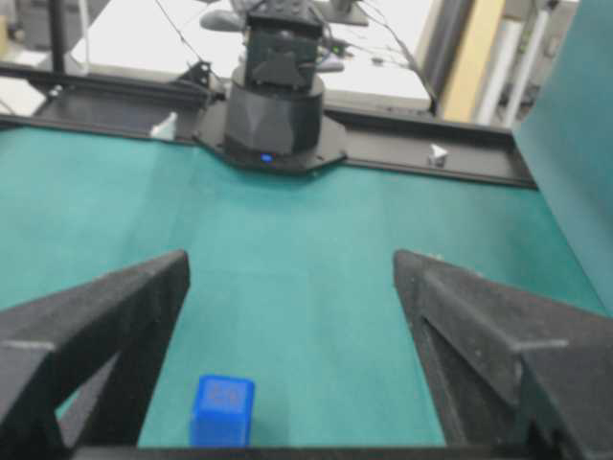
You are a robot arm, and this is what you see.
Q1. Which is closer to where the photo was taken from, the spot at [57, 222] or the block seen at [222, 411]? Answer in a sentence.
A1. The block seen at [222, 411] is closest.

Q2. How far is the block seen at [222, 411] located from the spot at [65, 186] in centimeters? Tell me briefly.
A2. Looks like 34.9 centimeters.

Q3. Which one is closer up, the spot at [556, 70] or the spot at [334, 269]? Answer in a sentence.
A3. The spot at [334, 269] is closer to the camera.

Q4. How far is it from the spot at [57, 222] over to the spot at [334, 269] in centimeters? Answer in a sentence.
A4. It's about 27.1 centimeters.

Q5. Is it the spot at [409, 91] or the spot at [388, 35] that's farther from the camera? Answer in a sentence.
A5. The spot at [388, 35] lies farther out.

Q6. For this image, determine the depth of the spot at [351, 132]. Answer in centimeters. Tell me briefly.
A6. 84.3 centimeters or so.

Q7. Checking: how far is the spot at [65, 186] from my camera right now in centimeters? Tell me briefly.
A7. Somewhere near 64.9 centimeters.

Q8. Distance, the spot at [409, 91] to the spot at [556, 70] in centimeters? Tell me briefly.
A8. ~27.0 centimeters

